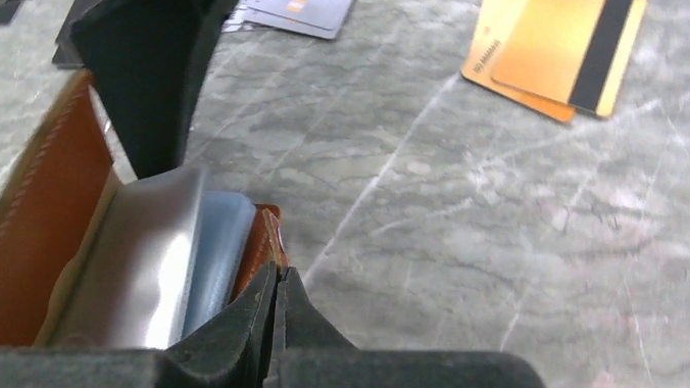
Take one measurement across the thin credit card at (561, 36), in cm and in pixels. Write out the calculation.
True size ≈ 5.4 cm
Edge pixels: (518, 22), (628, 58)
Size in pixels = sqrt((628 - 518)^2 + (58 - 22)^2) = 116 px
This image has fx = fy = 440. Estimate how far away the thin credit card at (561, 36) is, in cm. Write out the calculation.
Distance = focal length * true size / size in pixels = 440 * 5.4 / 116 = 20.5 cm
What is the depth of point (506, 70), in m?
0.21
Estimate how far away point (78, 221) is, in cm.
14.7
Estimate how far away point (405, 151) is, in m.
0.20
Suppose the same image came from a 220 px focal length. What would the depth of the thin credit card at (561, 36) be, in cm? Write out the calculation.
Distance = focal length * true size / size in pixels = 220 * 5.4 / 116 = 10.2 cm
